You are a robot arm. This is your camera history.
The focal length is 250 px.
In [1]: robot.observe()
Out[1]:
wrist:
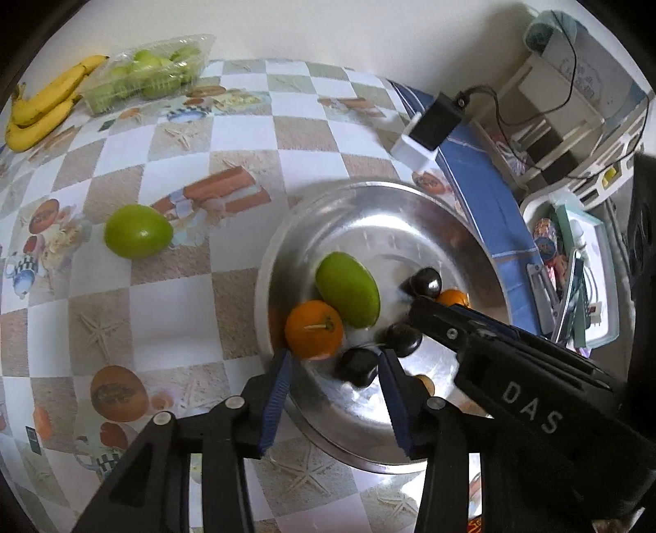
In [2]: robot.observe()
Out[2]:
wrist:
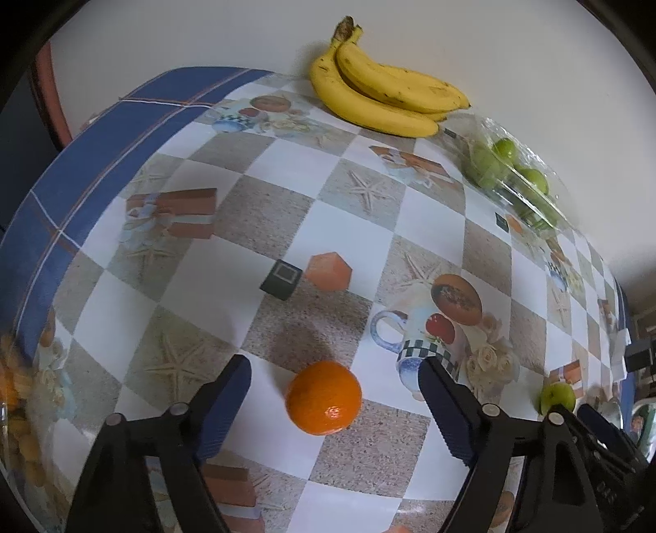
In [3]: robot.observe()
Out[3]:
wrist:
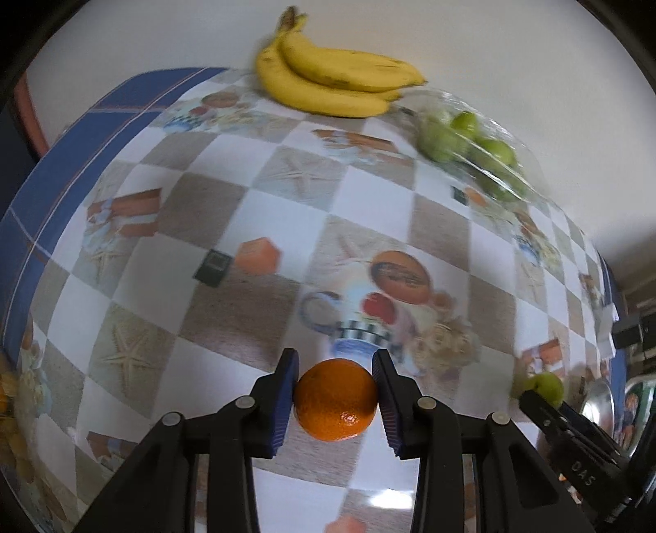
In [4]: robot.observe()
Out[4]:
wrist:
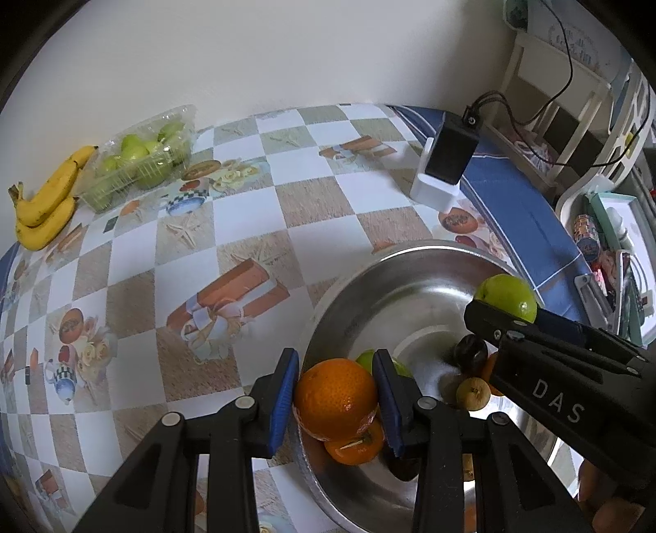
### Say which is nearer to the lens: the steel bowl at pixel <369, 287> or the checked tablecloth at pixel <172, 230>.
the steel bowl

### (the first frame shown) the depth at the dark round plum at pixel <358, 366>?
155 mm

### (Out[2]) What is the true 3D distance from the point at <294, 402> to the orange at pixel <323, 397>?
14 mm

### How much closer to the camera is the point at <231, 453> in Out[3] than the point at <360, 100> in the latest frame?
292 mm

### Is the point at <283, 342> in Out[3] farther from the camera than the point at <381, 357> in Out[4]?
yep

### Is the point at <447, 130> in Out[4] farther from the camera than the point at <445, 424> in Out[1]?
yep

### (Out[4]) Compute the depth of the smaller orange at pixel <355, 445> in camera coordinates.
120 mm

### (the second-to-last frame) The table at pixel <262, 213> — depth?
175 mm

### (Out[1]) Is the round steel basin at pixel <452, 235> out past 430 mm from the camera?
nope

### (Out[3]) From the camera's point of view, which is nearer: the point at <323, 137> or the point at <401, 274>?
the point at <401, 274>

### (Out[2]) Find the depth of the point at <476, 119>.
248 mm

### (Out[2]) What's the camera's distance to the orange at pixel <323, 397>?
105 mm

